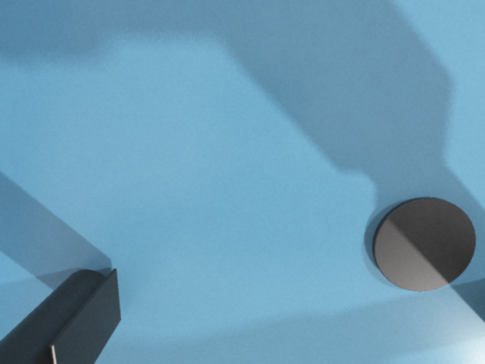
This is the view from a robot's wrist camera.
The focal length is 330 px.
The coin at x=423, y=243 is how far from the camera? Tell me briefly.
Around 84mm.
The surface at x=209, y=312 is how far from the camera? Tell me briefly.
Around 93mm.
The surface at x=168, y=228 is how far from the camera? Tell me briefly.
Around 88mm.
